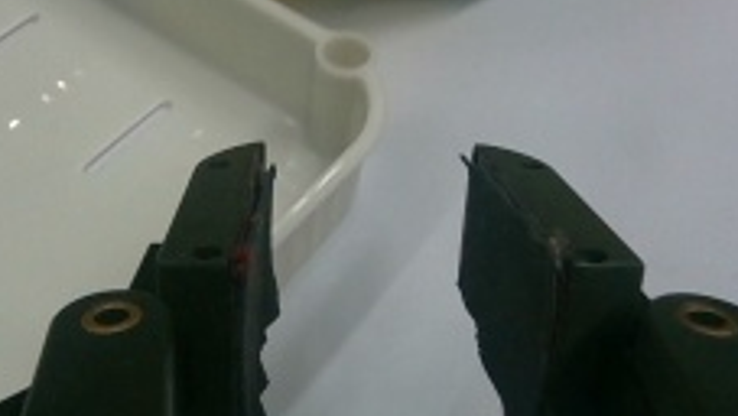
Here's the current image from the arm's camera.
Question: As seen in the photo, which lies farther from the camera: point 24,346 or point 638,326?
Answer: Point 24,346.

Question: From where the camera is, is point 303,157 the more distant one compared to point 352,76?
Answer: Yes.

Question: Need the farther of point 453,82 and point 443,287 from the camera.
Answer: Point 453,82.

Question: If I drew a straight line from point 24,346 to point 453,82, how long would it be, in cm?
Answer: 15.4cm.

